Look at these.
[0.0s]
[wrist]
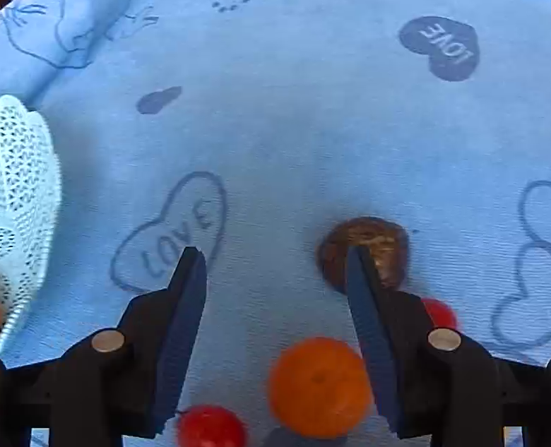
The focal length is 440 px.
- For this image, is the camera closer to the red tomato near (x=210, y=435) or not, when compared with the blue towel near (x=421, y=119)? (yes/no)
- Yes
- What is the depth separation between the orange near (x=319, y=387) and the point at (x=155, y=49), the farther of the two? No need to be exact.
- About 202 mm
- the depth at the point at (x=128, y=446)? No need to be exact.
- About 169 mm
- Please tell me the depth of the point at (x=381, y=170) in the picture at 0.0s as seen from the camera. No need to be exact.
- About 235 mm
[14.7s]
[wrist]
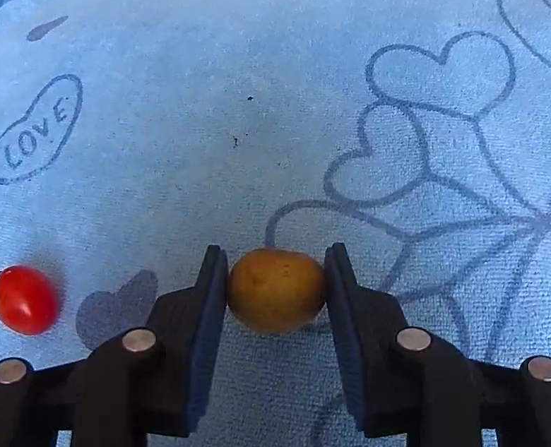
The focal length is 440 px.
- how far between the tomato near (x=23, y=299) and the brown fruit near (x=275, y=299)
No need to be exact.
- About 95 mm
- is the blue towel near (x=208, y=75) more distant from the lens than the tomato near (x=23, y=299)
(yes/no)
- Yes
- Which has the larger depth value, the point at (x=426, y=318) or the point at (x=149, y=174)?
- The point at (x=149, y=174)
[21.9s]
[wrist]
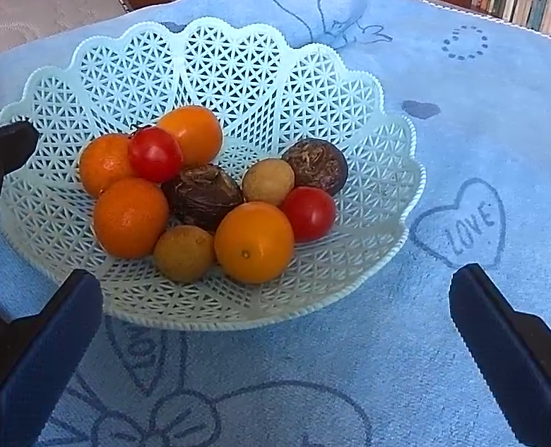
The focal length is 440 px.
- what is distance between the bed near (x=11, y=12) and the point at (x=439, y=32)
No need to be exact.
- About 1730 mm
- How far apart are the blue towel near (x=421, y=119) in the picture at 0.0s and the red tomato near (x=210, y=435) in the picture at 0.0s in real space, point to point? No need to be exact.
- About 208 mm
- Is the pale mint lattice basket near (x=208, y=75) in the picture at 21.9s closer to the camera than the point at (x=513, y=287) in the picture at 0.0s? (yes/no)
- No
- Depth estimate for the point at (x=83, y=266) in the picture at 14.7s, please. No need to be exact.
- About 166 mm
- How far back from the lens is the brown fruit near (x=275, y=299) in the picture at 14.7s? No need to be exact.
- About 118 mm
